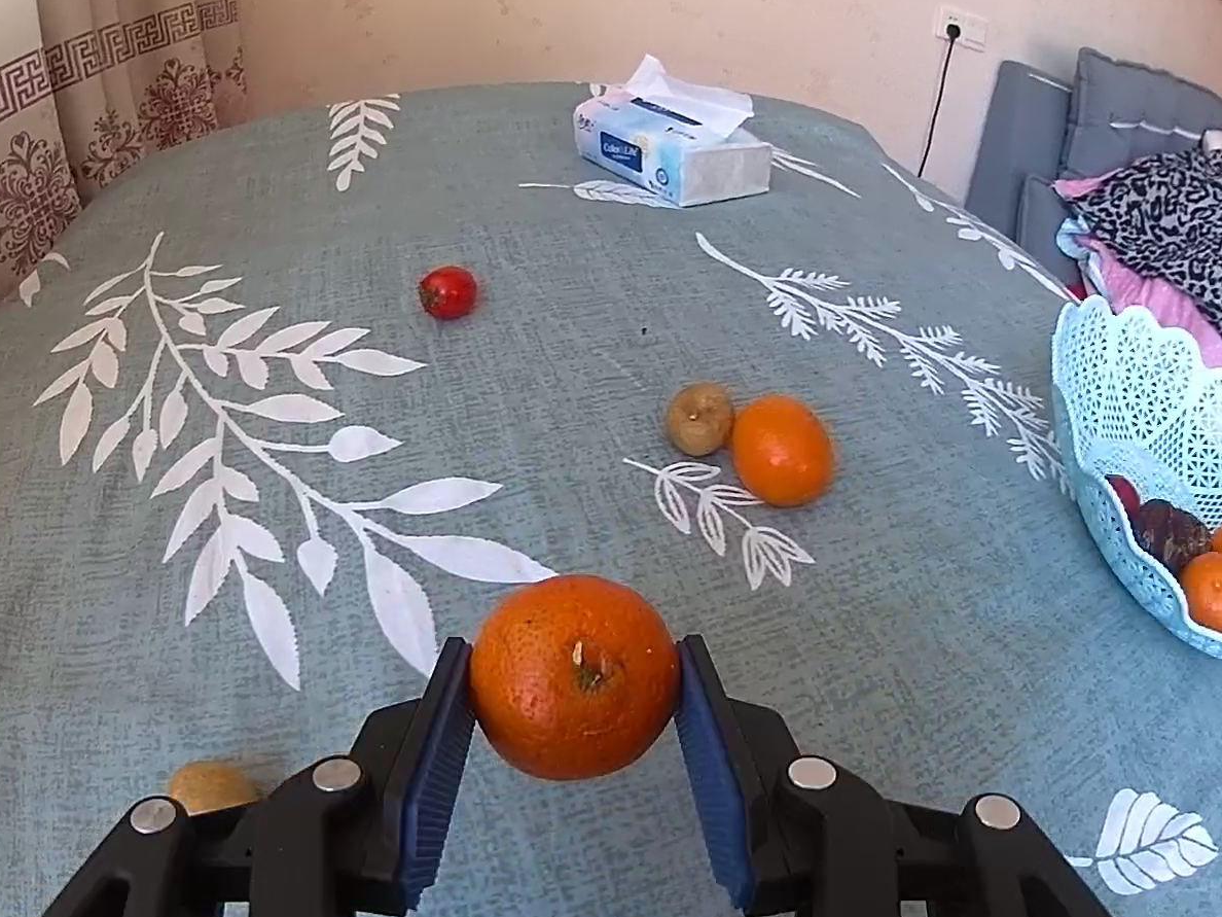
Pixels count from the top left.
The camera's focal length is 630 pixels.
breadth of the orange near column 571, row 656 = 3.7 cm
width (the small tan fruit near column 703, row 414) = 2.5 cm
farther from viewpoint the orange near column 571, row 656 vs the small tan fruit near column 703, row 414 = The small tan fruit
